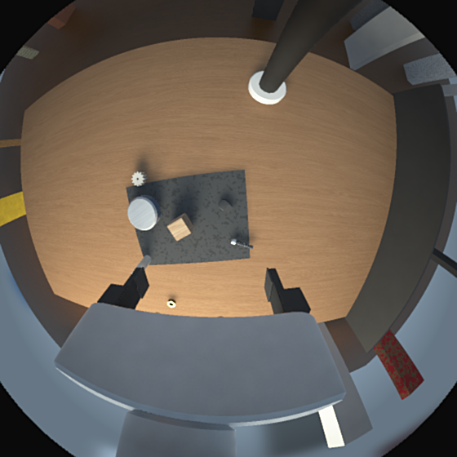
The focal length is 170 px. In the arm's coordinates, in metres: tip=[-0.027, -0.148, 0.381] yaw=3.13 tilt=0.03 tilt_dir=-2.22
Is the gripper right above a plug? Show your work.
Plug: pixel (225, 206)
Where the gripper would land: (217, 204)
Error right in the image ≈ 0.021 m
Error up in the image ≈ -0.003 m
Image right, in the arm's axes = (cos(yaw), sin(yaw)) = (cos(3.13), sin(3.13)) = (-1.000, 0.012)
Image up, in the arm's axes = (-sin(yaw), cos(yaw)) = (-0.012, -1.000)
Move = error right × image right + error up × image up = 0.021 × (-1.000, 0.012) + (-0.003) × (-0.012, -1.000) = (-0.021, 0.003) m
Target = tip + move = (-0.027, -0.148) + (-0.021, 0.003) = (-0.048, -0.145) m
Length of the move = √((-0.021)² + 0.003²) = 0.021 m
Lined up (within 0.02 m)? 0.021 ≥ 0.02, so no
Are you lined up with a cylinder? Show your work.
Cylinder: pixel (144, 262)
Where the gripper would land: (217, 204)
Error right in the image ≈ -0.204 m
Error up in the image ≈ -0.142 m
Image right, in the arm's axes = (cos(yaw), sin(yaw)) = (cos(3.13), sin(3.13)) = (-1.000, 0.012)
Image up, in the arm's axes = (-sin(yaw), cos(yaw)) = (-0.012, -1.000)
Move = error right × image right + error up × image up = -0.204 × (-1.000, 0.012) + (-0.142) × (-0.012, -1.000) = (0.206, 0.140) m
Target = tip + move = (-0.027, -0.148) + (0.206, 0.140) = (0.179, -0.008) m
Length of the move = √(0.206² + 0.140²) = 0.249 m
Lined up (within 0.02 m)? 0.249 ≥ 0.02, so no
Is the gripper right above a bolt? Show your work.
Bolt: pixel (241, 243)
Where the gripper would land: (217, 204)
Error right in the image ≈ 0.058 m
Error up in the image ≈ -0.101 m
Image right, in the arm's axes = (cos(yaw), sin(yaw)) = (cos(3.13), sin(3.13)) = (-1.000, 0.012)
Image up, in the arm's axes = (-sin(yaw), cos(yaw)) = (-0.012, -1.000)
Move = error right × image right + error up × image up = 0.058 × (-1.000, 0.012) + (-0.101) × (-0.012, -1.000) = (-0.057, 0.102) m
Target = tip + move = (-0.027, -0.148) + (-0.057, 0.102) = (-0.084, -0.046) m
Length of the move = √((-0.057)² + 0.102²) = 0.117 m
Lined up (within 0.02 m)? 0.117 ≥ 0.02, so no
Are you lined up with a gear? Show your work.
Gear: pixel (139, 178)
Where the gripper would land: (217, 204)
Error right in the image ≈ -0.187 m
Error up in the image ≈ 0.079 m
Image right, in the arm's axes = (cos(yaw), sin(yaw)) = (cos(3.13), sin(3.13)) = (-1.000, 0.012)
Image up, in the arm's axes = (-sin(yaw), cos(yaw)) = (-0.012, -1.000)
Move = error right × image right + error up × image up = -0.187 × (-1.000, 0.012) + 0.079 × (-0.012, -1.000) = (0.186, -0.081) m
Target = tip + move = (-0.027, -0.148) + (0.186, -0.081) = (0.159, -0.229) m
Length of the move = √(0.186² + (-0.081)²) = 0.203 m
Lined up (within 0.02 m)? 0.203 ≥ 0.02, so no
